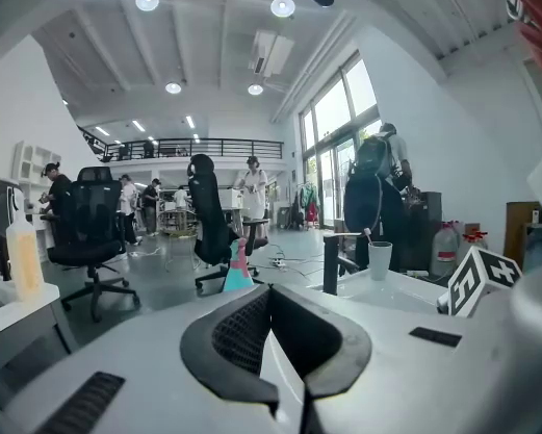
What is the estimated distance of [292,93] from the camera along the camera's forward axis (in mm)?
4766

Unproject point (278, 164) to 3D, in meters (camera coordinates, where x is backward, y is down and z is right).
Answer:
(-6.701, -2.291, 0.324)

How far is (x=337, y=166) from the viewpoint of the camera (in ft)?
14.009

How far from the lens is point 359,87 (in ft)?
9.688

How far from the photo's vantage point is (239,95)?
5717 millimetres

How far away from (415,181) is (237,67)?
21.744ft

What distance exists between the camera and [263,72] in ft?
13.422

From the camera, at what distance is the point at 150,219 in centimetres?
456.8

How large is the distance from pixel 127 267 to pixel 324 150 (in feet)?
18.403

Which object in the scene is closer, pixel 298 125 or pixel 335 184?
pixel 335 184

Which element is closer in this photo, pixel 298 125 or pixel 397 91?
pixel 397 91

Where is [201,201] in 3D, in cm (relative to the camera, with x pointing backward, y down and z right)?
(-120.3, -12.3, -56.2)

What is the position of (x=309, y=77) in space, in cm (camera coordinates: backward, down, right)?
(-398.2, -451.6, 127.4)

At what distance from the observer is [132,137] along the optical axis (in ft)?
16.281

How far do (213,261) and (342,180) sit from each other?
13.306 feet

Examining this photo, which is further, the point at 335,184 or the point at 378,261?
the point at 335,184

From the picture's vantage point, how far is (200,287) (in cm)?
145.6

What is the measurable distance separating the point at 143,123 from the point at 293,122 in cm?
640.2

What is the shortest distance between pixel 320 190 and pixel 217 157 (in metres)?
4.193

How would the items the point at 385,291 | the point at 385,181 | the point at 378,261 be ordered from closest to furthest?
the point at 385,291, the point at 378,261, the point at 385,181

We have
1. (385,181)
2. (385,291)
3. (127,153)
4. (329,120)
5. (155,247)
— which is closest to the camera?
(385,291)

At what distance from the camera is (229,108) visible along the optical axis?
5.762 metres

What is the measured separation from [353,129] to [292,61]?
3.247 metres
